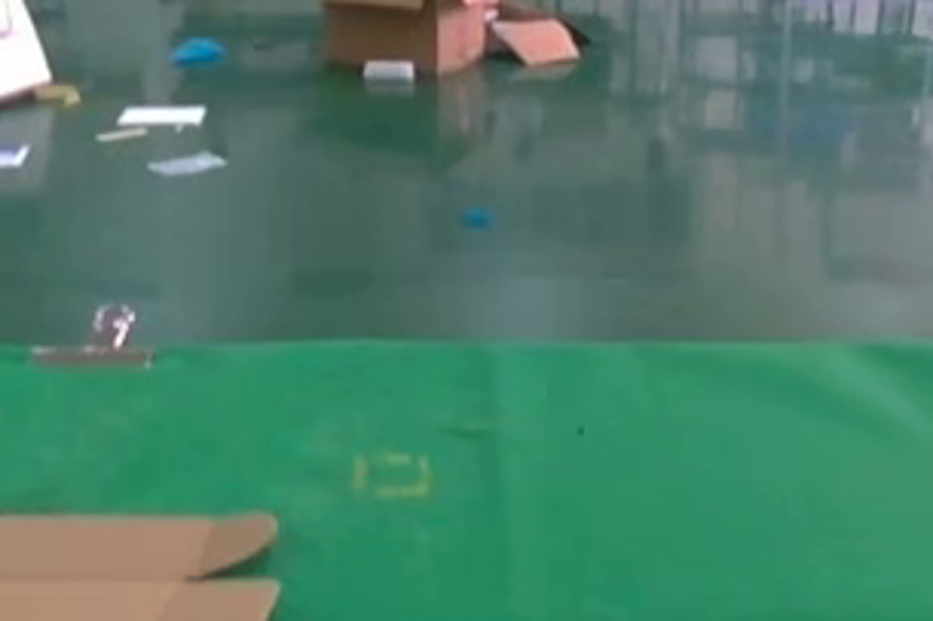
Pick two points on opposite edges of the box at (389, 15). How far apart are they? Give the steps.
True span: about 57.8 cm
Opposite edges: (325, 15), (484, 15)
Span in the image = 484 - 325 = 159 px
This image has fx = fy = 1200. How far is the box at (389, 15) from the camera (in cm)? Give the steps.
Depth = focal length * true span / span in the image = 1200 * 57.8 / 159 = 436.2 cm
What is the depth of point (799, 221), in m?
3.26
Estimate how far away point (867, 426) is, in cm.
67.0
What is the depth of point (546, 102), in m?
4.20
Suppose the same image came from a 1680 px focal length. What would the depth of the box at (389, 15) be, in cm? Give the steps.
Depth = focal length * true span / span in the image = 1680 * 57.8 / 159 = 610.7 cm
